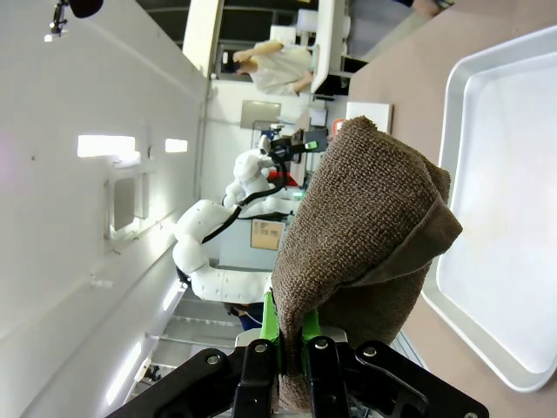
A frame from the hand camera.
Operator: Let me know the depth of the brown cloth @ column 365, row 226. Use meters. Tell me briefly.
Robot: The depth of the brown cloth @ column 365, row 226 is 0.10 m.
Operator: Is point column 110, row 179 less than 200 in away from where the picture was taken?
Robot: Yes.
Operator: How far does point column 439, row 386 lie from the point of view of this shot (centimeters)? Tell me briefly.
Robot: The estimated depth of point column 439, row 386 from the camera is 8 cm.
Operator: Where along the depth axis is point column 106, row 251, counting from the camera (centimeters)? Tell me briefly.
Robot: Point column 106, row 251 is at a depth of 272 cm.
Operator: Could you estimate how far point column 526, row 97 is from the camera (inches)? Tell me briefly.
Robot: The distance from the camera to point column 526, row 97 is 10 in.
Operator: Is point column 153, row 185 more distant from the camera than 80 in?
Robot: Yes.
